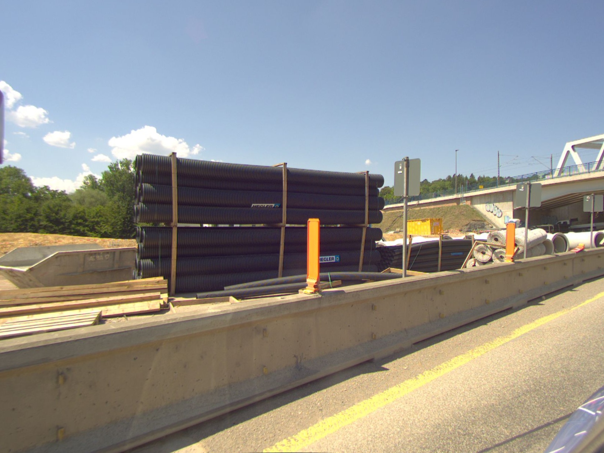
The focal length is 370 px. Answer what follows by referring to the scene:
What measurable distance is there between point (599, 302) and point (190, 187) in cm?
816

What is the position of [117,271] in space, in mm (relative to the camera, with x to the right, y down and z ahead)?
(-5172, 1222, 10335)

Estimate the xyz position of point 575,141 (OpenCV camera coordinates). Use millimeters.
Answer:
(48255, -14439, 67608)

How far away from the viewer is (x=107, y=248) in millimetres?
9936

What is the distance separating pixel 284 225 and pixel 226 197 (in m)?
1.49

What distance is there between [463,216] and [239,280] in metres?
60.8

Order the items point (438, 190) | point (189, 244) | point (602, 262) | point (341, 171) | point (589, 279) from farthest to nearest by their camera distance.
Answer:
point (438, 190) → point (602, 262) → point (589, 279) → point (341, 171) → point (189, 244)

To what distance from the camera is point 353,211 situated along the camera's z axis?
9.53m

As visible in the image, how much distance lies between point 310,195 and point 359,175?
61.7 inches

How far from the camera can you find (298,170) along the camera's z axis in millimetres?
8673

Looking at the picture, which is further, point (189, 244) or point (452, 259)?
point (452, 259)

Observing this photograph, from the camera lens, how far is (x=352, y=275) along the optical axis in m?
8.48

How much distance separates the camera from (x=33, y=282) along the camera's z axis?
871 cm

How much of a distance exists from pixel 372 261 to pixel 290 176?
328 centimetres

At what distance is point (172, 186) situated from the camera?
719 cm

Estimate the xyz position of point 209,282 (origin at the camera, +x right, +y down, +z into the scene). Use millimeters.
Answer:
(-1948, 1123, 7800)

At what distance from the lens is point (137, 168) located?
730 cm

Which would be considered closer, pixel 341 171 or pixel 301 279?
pixel 301 279

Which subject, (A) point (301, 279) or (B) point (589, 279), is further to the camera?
(B) point (589, 279)

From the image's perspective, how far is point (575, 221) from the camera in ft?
186

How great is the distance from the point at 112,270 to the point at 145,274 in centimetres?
375

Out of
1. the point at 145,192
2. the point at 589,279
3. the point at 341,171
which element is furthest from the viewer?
the point at 589,279

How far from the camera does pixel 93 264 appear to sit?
9.67m
